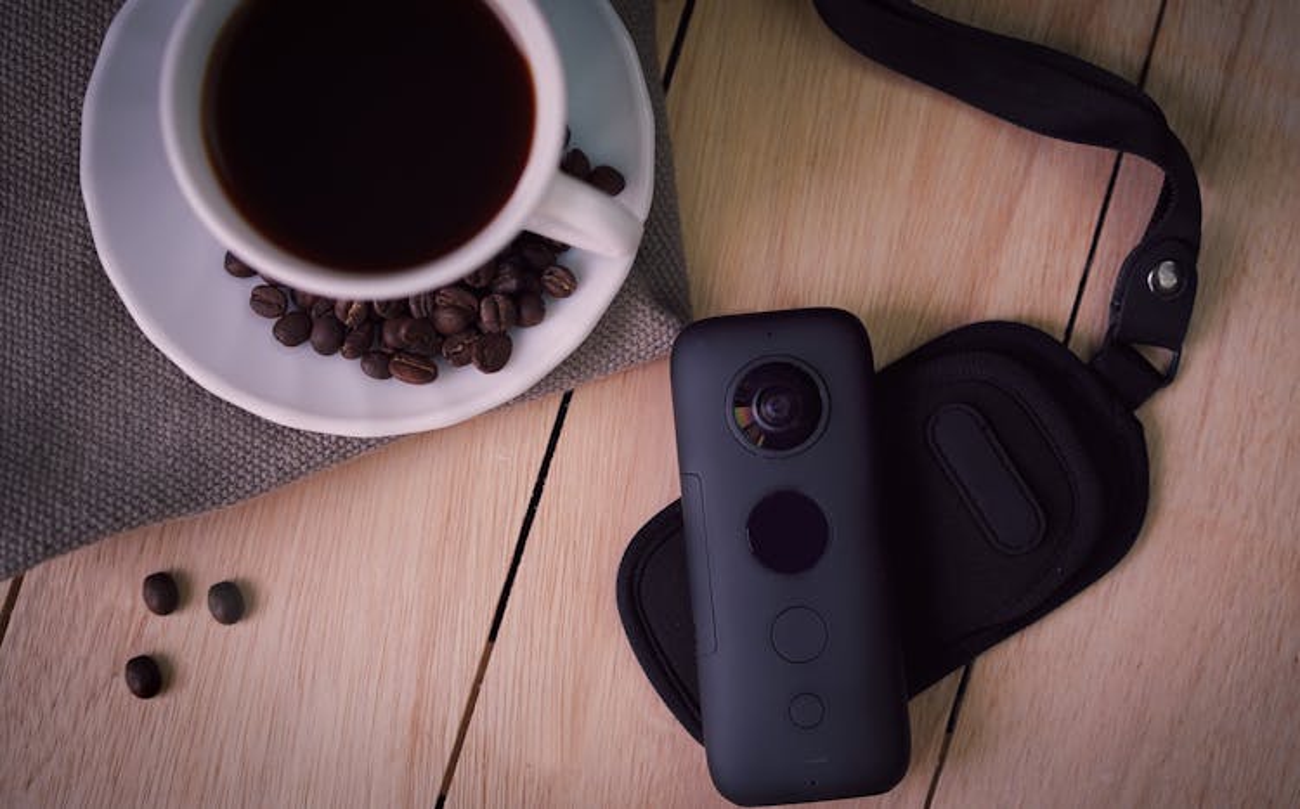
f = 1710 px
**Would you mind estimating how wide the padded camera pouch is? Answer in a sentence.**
The true width of the padded camera pouch is 7.3cm.

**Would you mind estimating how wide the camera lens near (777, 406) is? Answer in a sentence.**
The true width of the camera lens near (777, 406) is 2.2cm.

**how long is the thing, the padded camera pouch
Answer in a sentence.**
Tip to tip, the padded camera pouch measures about 14.0cm.

